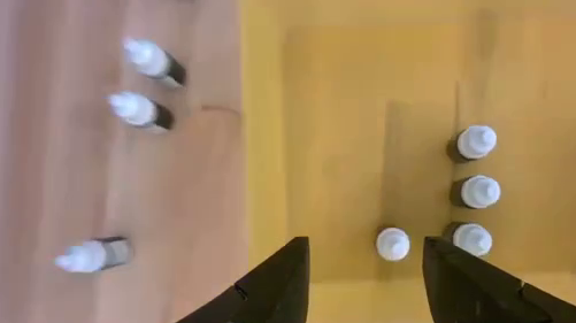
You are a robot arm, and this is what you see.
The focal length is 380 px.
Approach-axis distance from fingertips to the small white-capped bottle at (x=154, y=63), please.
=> 128 mm
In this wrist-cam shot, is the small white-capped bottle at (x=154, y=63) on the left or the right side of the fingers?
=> left
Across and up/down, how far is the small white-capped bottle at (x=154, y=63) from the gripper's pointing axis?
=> left: 115 mm, then up: 51 mm
